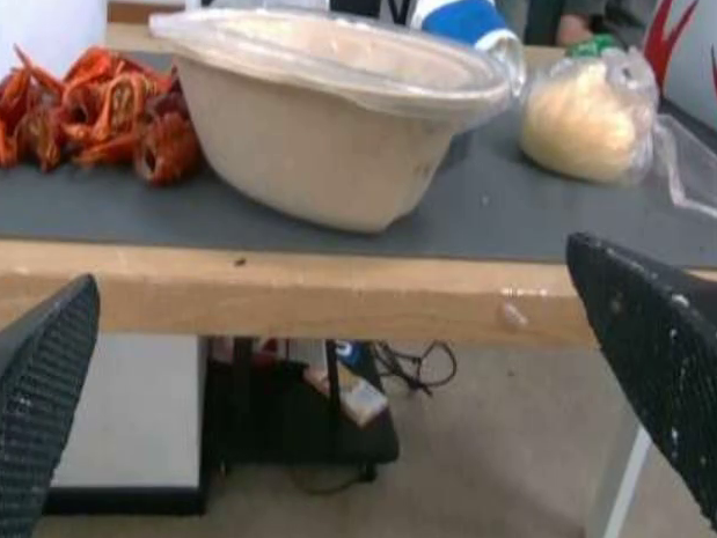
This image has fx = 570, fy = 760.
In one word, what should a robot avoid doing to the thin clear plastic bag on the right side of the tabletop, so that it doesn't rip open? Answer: Tearing
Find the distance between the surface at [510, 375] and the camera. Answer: 161.7 centimeters
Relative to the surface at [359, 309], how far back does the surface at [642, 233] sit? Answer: 8.0 centimeters
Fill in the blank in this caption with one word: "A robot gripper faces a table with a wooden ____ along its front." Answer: Edge
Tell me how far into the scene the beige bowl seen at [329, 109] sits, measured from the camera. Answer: 24.0 centimeters
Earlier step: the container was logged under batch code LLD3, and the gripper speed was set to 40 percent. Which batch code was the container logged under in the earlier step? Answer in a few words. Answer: Batch code LLD3
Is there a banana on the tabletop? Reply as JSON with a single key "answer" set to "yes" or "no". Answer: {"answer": "no"}
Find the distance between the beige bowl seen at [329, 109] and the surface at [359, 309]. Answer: 6.7 centimeters
